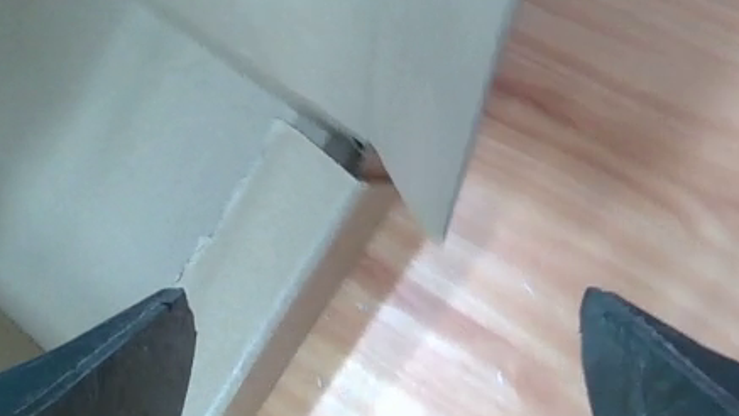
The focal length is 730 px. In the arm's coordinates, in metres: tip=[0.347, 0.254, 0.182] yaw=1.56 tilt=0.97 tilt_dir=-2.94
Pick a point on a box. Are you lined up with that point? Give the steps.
Box: pixel (120, 46)
Spot straight below the gripper: (489, 284)
Error right in the picture ≈ -0.183 m
Error up in the picture ≈ 0.119 m
Picture right, in the arm's axes = (cos(yaw), sin(yaw)) = (cos(1.56), sin(1.56)) = (0.011, 1.000)
Picture up, in the arm's axes = (-sin(yaw), cos(yaw)) = (-1.000, 0.011)
Move = error right × picture right + error up × picture up = -0.183 × (0.011, 1.000) + 0.119 × (-1.000, 0.011) = (-0.121, -0.182) m
New position = tip + move = (0.347, 0.254) + (-0.121, -0.182) = (0.226, 0.072) m
Length of the move = √((-0.121)² + (-0.182)²) = 0.219 m
Lined up (within 0.02 m)? 0.219 ≥ 0.02, so no
